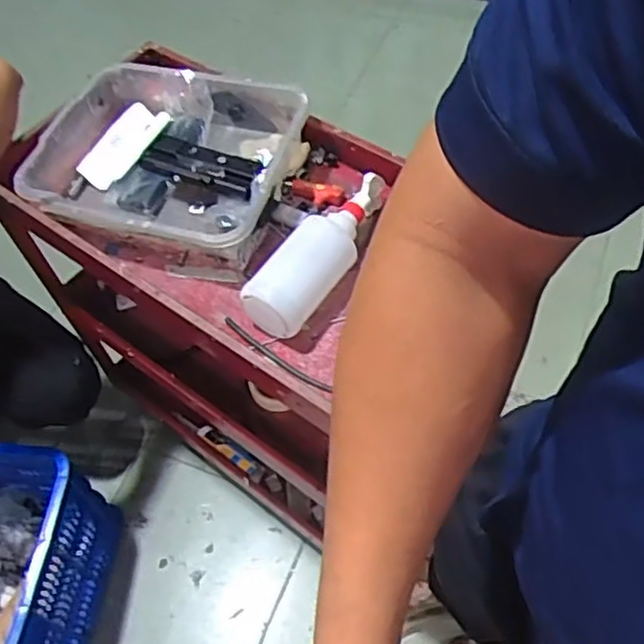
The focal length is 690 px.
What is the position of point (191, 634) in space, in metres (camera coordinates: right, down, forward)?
(-0.235, 0.563, 1.245)

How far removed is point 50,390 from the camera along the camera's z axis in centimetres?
130.8

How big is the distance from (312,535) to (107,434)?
1.672 ft

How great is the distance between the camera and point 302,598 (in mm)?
1249

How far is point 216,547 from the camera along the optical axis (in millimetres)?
1336

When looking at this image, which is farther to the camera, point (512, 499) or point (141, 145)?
point (141, 145)

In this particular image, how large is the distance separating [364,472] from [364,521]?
26 mm

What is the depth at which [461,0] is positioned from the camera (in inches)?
84.36

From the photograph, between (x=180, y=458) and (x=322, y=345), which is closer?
(x=322, y=345)

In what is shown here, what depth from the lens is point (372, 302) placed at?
32.9cm

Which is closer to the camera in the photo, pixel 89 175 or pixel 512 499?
pixel 512 499

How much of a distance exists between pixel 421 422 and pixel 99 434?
1277mm

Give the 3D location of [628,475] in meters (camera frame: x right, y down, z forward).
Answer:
(0.123, 0.061, 0.275)

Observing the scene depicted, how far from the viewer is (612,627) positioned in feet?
0.907

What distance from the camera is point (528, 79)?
250mm

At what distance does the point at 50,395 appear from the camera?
4.302 ft

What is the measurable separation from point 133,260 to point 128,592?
0.715 meters

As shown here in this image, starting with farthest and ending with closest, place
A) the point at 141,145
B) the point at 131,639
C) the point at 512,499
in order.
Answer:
the point at 131,639, the point at 141,145, the point at 512,499

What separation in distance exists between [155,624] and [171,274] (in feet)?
2.373

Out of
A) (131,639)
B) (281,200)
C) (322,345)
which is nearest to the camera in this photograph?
(322,345)

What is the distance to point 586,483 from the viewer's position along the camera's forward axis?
310mm

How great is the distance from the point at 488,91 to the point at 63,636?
1.246m

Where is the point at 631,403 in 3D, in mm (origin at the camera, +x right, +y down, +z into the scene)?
(126, 33, 281)
